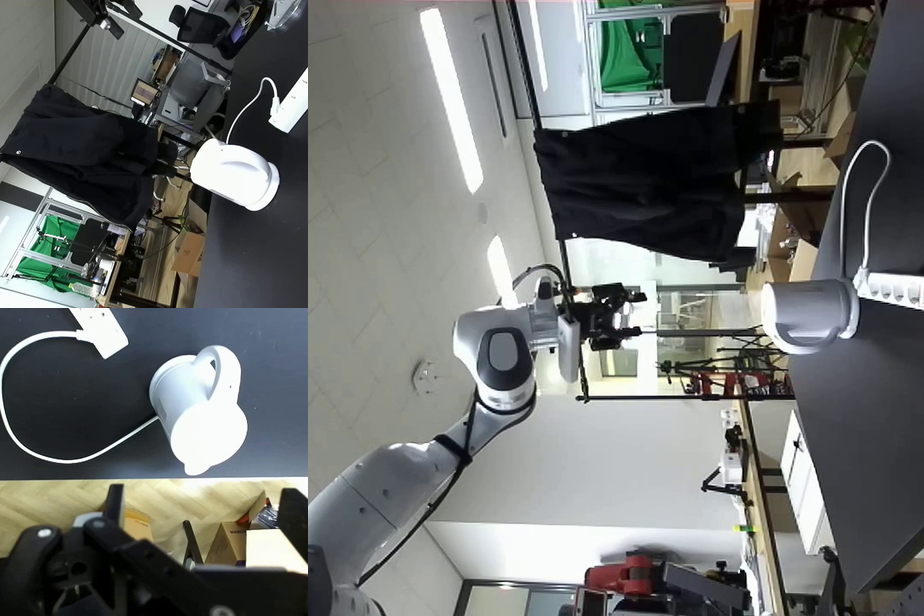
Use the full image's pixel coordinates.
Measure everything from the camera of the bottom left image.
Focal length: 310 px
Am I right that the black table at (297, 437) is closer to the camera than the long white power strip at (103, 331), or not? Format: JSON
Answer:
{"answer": false}
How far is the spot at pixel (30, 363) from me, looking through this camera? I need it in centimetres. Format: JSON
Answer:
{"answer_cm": 54.7}
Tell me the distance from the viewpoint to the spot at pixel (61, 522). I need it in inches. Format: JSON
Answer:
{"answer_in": 74.0}
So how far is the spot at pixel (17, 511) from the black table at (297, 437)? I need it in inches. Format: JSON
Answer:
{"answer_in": 60.6}
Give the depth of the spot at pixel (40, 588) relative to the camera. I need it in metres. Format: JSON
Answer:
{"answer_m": 0.087}
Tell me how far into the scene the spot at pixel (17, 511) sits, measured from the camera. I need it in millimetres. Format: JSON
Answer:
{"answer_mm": 1760}
